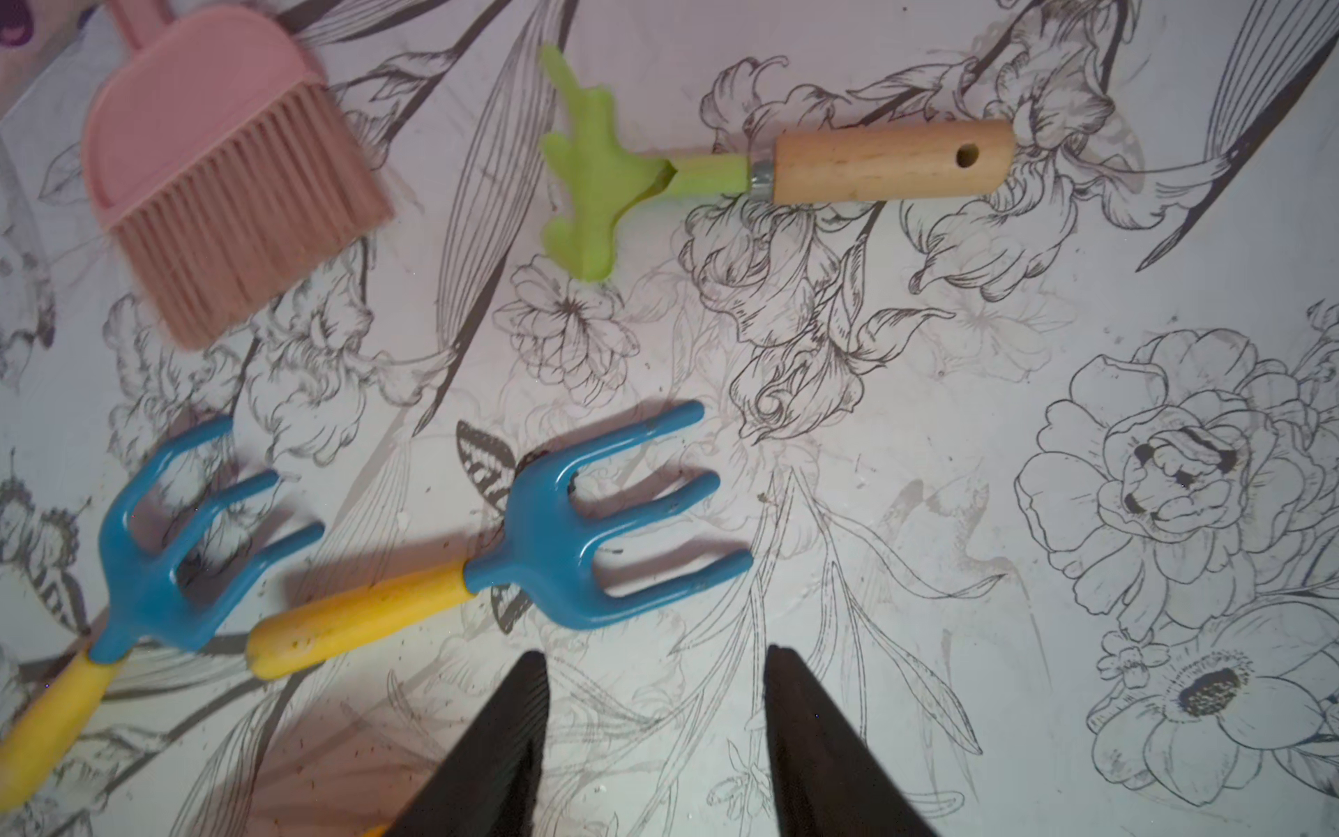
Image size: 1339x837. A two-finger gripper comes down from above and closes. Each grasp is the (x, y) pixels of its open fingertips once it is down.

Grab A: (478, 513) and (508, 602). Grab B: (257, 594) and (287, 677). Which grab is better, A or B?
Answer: A

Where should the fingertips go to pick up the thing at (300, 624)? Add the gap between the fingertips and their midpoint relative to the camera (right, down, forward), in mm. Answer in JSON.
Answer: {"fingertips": [[475, 517], [510, 608]], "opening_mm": 41, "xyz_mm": [-73, 63, 210]}

